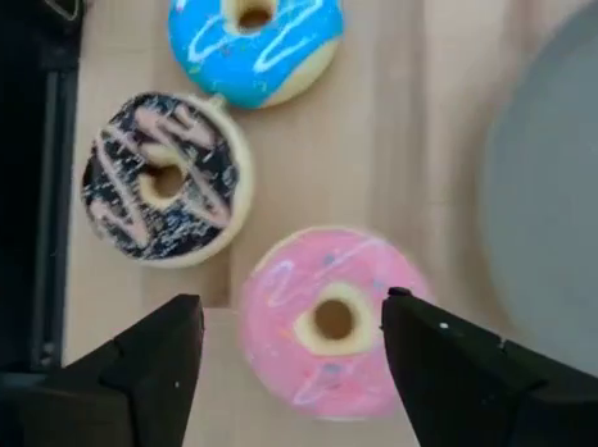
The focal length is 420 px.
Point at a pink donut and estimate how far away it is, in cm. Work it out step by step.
Location: (331, 382)
Opposite edges: (299, 409), (357, 231)
Span in pixels = sqrt((357 - 299)**2 + (409 - 231)**2) = 187 px
Actual span ~ 7.6 cm
Depth = focal length * actual span / span in pixels = 420 * 7.6 / 187 = 17.1 cm
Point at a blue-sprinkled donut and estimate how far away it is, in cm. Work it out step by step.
Location: (257, 65)
Opposite edges: (175, 54), (333, 54)
Span in pixels = 333 - 175 = 158 px
Actual span ~ 7.2 cm
Depth = focal length * actual span / span in pixels = 420 * 7.2 / 158 = 19.1 cm
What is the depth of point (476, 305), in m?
0.183
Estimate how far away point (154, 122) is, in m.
0.186
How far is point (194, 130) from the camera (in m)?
0.182
